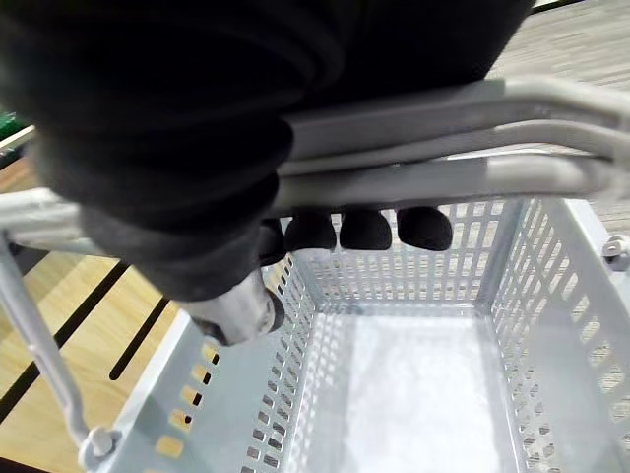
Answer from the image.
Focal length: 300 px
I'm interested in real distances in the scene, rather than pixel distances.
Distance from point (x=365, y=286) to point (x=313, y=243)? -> 28.6 cm.
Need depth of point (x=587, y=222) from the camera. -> 16.2 cm.
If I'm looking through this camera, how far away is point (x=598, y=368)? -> 14.6 cm.
